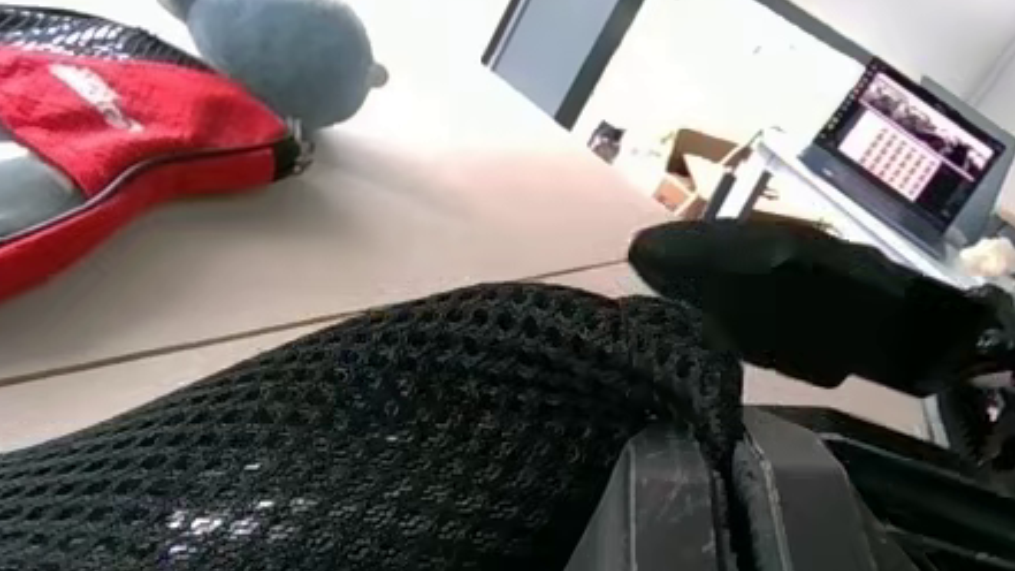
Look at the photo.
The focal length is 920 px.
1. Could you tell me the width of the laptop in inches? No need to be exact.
I'd say 8 in.
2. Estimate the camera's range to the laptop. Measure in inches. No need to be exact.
The camera is 42 in from the laptop.
